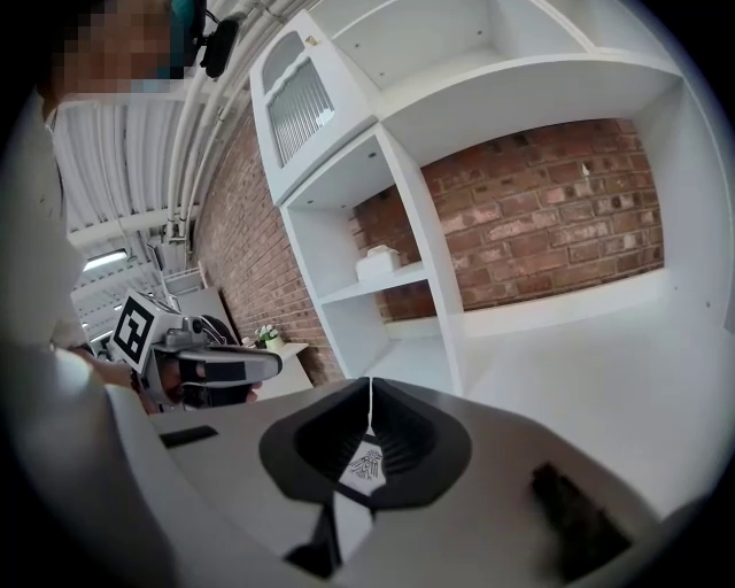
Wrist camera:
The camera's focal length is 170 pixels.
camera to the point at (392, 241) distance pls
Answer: approx. 59 centimetres
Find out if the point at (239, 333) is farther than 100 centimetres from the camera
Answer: yep
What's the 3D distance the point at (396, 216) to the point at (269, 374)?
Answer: approx. 56 centimetres
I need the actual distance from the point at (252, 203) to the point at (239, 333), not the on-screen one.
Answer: approx. 171 centimetres
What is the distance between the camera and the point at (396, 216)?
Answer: approx. 55 centimetres
